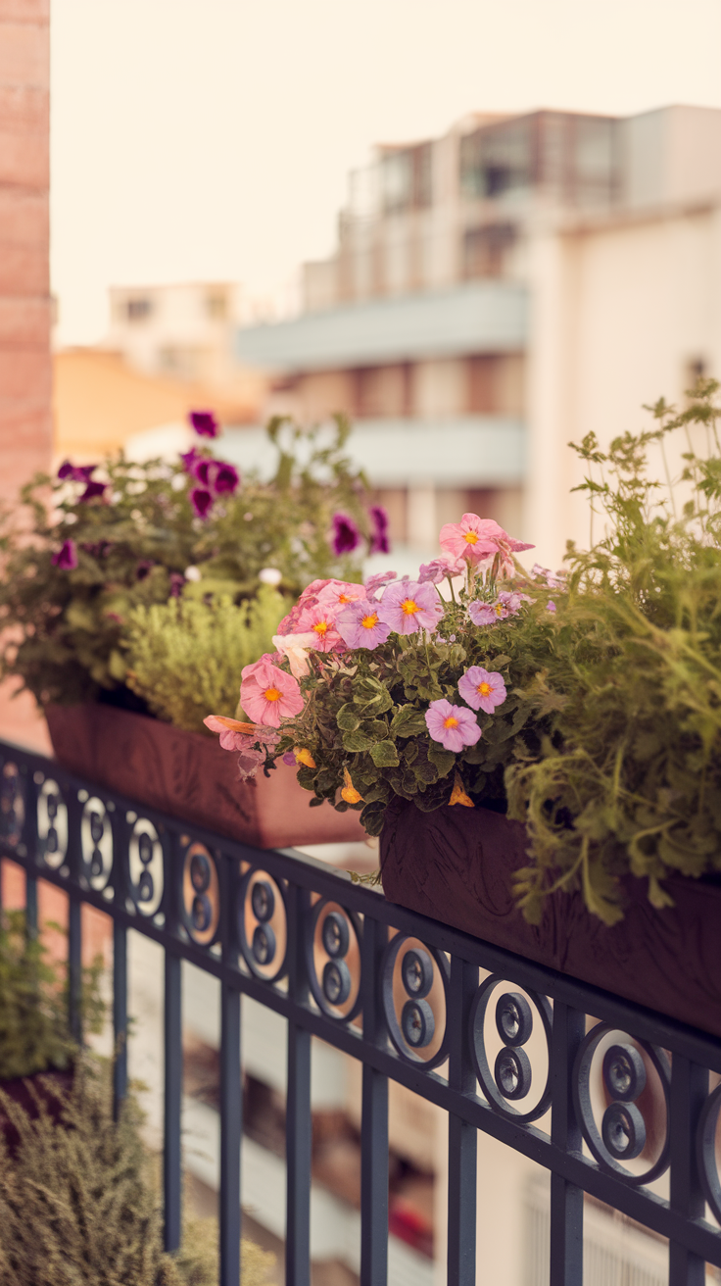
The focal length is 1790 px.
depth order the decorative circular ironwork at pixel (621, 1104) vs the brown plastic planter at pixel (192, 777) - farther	brown plastic planter
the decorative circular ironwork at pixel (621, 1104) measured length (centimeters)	14.0
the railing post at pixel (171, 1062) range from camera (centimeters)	225.2
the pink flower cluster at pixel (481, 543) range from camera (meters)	1.715
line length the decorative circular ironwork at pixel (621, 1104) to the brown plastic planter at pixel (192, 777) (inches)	30.3
